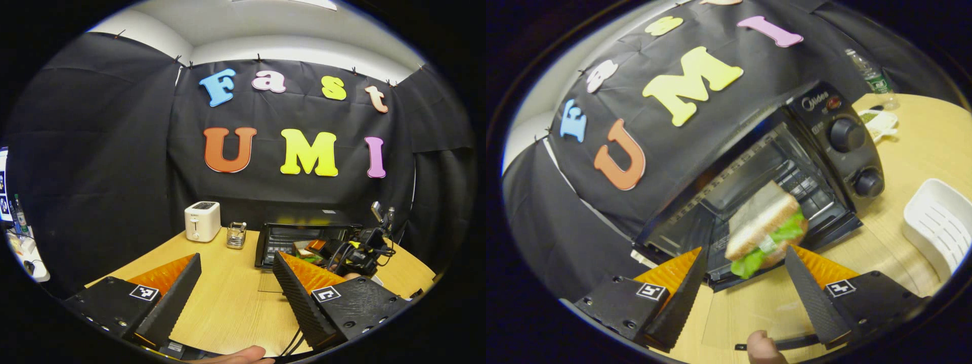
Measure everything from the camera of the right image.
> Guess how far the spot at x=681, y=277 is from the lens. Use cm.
8.8 centimeters.
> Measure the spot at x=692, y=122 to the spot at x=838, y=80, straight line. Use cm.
64.1 centimeters.
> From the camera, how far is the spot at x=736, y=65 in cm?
45.8 centimeters.
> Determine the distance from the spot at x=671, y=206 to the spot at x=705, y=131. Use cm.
45.5 centimeters.
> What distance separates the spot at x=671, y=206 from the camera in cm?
18.5 centimeters.
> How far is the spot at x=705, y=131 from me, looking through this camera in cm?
56.8 centimeters.
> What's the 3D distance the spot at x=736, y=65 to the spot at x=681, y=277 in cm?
68.3 centimeters.
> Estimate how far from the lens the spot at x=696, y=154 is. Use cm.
60.7 centimeters.
